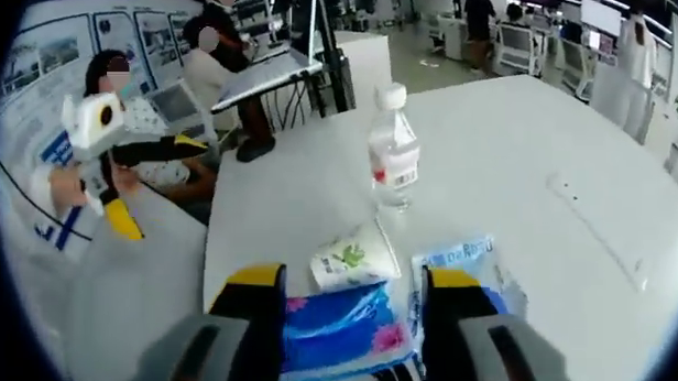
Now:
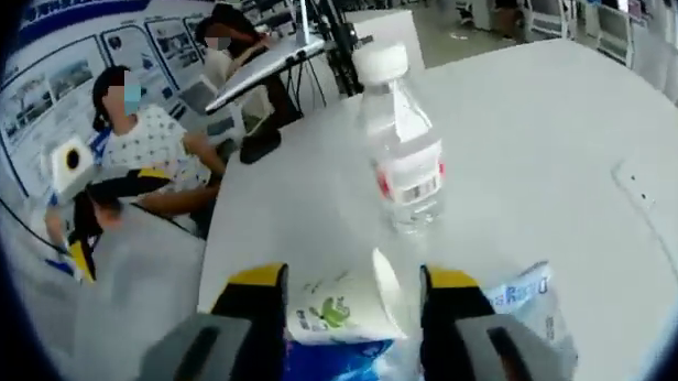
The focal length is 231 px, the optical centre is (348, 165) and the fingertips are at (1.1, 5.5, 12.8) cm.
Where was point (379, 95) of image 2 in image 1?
[381, 112]
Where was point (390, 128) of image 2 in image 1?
[390, 136]
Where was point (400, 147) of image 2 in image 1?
[397, 148]
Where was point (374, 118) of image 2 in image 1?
[379, 127]
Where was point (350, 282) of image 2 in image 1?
[362, 234]
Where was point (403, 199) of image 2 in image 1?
[394, 183]
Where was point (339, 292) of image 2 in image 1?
[355, 241]
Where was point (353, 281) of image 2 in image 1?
[364, 234]
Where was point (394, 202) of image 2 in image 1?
[386, 185]
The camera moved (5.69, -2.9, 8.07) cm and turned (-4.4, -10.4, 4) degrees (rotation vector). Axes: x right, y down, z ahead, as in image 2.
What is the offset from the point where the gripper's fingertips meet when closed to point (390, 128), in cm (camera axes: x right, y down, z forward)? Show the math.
Match in image 1: (390, 136)
Lens distortion: small
Without the rotation = (390, 136) rotated by (4.4, 10.4, -4) degrees = (433, 111)
Parallax in x = 433 - 390 = 43 px
Pixels from centre = 433 - 348 = 85 px
Depth = (focal length * move right - pixels from centre * move ahead) / parallax = (231 * 5.69 - 85 * 8.07) / 43 = (1314.39 - 685.95) / 43 = 628.44 / 43 = 14.6 cm
Right of the camera = (x - centre x) * depth / focal length = (390 - 348) * 14.6 / 231 = 2.7 cm
Down from the camera = (y - centre y) * depth / focal length = (128 - 165) * 14.6 / 231 = -2.3 cm
Offset = (right, down, depth) - fingertips = (2.7, -2.3, 14.6) - (1.1, 5.5, 12.8) = (1.6, -7.8, 1.8) cm
Between the fingers? no
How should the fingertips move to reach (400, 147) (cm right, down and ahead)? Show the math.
Match in image 1: (397, 148)
Lens distortion: small
Without the rotation = (397, 148) rotated by (4.4, 10.4, -4) degrees = (442, 123)
Parallax in x = 442 - 400 = 42 px
Pixels from centre = 442 - 348 = 94 px
Depth = (focal length * move right - pixels from centre * move ahead) / parallax = (231 * 5.69 - 94 * 8.07) / 42 = (1314.39 - 758.58) / 42 = 555.81 / 42 = 13.2 cm
Right of the camera = (x - centre x) * depth / focal length = (400 - 348) * 13.2 / 231 = 3.0 cm
Down from the camera = (y - centre y) * depth / focal length = (147 - 165) * 13.2 / 231 = -1.0 cm
Offset = (right, down, depth) - fingertips = (3.0, -1.0, 13.2) - (1.1, 5.5, 12.8) = (1.9, -6.5, 0.4) cm
Between the fingers? no
